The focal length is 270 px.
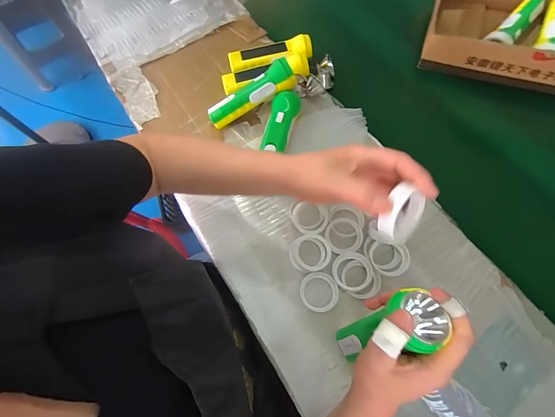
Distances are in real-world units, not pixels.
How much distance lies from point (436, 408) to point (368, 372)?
17.6 centimetres

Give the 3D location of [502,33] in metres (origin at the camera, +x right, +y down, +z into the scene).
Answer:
(0.421, -0.328, 0.515)

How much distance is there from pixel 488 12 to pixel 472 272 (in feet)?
1.933

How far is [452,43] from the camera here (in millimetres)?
493

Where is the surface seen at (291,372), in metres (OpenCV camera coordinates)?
(0.018, 0.215, 0.361)

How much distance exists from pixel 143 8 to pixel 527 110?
851mm

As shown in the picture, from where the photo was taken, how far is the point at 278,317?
1.261ft

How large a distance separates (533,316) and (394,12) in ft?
4.014

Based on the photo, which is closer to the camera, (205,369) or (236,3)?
(205,369)

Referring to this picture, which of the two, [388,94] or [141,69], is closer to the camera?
[141,69]

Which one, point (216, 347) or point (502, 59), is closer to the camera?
point (216, 347)

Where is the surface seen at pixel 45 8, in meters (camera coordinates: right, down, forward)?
(-1.158, -0.999, 1.372)

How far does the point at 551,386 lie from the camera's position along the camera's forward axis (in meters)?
0.344

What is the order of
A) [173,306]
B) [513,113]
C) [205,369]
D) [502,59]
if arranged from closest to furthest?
[205,369]
[173,306]
[502,59]
[513,113]

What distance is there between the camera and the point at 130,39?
60.6cm

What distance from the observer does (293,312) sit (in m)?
0.385

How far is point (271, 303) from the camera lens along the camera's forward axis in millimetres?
391

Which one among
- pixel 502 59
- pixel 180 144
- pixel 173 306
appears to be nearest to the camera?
pixel 173 306

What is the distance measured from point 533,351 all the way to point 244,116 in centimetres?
55.3

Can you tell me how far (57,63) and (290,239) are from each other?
1888mm

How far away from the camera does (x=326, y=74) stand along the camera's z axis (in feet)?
1.730

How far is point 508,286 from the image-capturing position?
0.389 meters

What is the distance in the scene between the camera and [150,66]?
57.4cm
